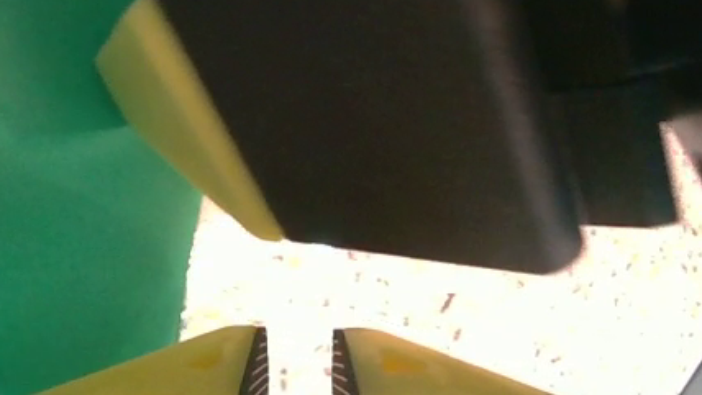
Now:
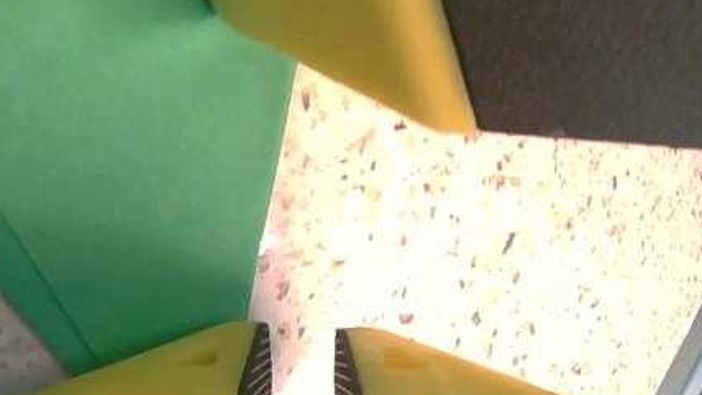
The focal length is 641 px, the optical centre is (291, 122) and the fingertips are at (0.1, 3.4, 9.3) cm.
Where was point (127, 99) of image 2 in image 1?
[54, 193]
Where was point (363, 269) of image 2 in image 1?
[286, 328]
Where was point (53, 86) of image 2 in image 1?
out of view
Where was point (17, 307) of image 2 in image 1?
out of view
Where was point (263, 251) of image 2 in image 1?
[183, 311]
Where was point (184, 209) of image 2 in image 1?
[107, 279]
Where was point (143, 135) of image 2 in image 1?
[69, 222]
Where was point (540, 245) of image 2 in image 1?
[485, 303]
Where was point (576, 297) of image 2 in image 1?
[532, 352]
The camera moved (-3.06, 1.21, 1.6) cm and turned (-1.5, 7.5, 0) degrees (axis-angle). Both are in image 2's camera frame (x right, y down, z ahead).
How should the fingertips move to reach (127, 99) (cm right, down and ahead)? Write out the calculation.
In image 1: (54, 193)
Lens distortion: small
Without the rotation = (54, 193) rotated by (1.5, -7.5, 0) degrees = (-46, 180)
Parallax in x = -46 - 127 = -173 px
Pixels from centre = -46 - 291 = -337 px
Depth = (focal length * move right - pixels from centre * move ahead) / parallax = (641 * (-3.06) - (-337) * 1.6) / (-173) = (-1961.46 - (-539.2)) / (-173) = -1422.26 / (-173) = 8.2 cm
Right of the camera = (x - centre x) * depth / focal length = (127 - 291) * 8.2 / 641 = -2.1 cm
Down from the camera = (y - centre y) * depth / focal length = (99 - 122) * 8.2 / 641 = -0.3 cm
Offset = (right, down, depth) - fingertips = (-2.1, -0.3, 8.2) - (0.1, 3.4, 9.3) = (-2.2, -3.7, -1.1) cm
If I closed now, would that point be between the fingertips? no
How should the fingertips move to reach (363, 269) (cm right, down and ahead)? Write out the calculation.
In image 1: (286, 328)
Lens distortion: small
Without the rotation = (286, 328) rotated by (1.5, -7.5, 0) degrees = (202, 311)
Parallax in x = 202 - 363 = -161 px
Pixels from centre = 202 - 291 = -89 px
Depth = (focal length * move right - pixels from centre * move ahead) / parallax = (641 * (-3.06) - (-89) * 1.6) / (-161) = (-1961.46 - (-142.4)) / (-161) = -1819.06 / (-161) = 11.3 cm
Right of the camera = (x - centre x) * depth / focal length = (363 - 291) * 11.3 / 641 = 1.3 cm
Down from the camera = (y - centre y) * depth / focal length = (269 - 122) * 11.3 / 641 = 2.6 cm
Offset = (right, down, depth) - fingertips = (1.3, 2.6, 11.3) - (0.1, 3.4, 9.3) = (1.2, -0.8, 2.0) cm
If I closed now, would that point be between the fingertips? no
